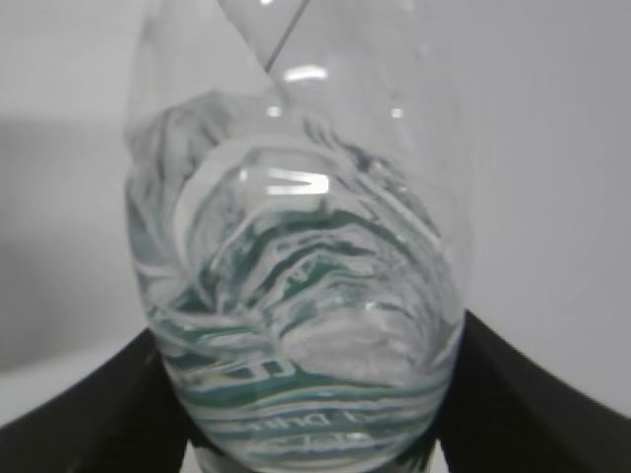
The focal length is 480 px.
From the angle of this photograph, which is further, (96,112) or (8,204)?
(96,112)

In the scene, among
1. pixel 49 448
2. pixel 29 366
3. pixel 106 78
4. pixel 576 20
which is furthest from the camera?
pixel 106 78

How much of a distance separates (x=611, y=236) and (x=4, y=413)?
0.32m

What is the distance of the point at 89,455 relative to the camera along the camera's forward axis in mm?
61

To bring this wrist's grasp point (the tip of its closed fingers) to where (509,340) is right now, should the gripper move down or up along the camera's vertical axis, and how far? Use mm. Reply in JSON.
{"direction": "down", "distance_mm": 61}

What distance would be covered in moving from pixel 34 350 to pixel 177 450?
5.65 inches

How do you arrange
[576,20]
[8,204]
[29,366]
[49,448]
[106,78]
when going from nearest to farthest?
[49,448]
[29,366]
[8,204]
[576,20]
[106,78]

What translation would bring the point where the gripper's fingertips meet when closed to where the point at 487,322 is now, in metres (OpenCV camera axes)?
(0.126, 0.051, 0.236)

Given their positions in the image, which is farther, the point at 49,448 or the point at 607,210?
the point at 607,210

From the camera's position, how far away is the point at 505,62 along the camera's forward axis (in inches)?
12.63

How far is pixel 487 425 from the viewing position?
0.08 meters

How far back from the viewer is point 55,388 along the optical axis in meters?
0.20

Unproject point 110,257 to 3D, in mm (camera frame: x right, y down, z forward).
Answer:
(-109, 21, 256)

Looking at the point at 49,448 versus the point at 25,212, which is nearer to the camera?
the point at 49,448

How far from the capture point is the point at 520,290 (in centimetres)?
33.6

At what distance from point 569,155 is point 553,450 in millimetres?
279

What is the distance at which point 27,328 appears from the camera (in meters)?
0.21

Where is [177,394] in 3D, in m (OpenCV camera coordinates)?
(-0.028, 0.036, 0.098)

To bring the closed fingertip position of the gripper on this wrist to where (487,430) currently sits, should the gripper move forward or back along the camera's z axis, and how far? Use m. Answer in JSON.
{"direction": "back", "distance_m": 0.039}

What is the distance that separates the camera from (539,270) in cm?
32.4

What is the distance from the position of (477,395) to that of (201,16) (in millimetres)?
399

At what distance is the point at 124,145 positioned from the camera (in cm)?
31.4

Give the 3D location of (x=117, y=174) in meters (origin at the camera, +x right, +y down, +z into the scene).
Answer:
(-0.121, -0.027, 0.295)

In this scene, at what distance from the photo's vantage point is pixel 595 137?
0.946ft

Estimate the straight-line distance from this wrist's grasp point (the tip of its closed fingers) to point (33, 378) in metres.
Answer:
0.15

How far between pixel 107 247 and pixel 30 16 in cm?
20.5
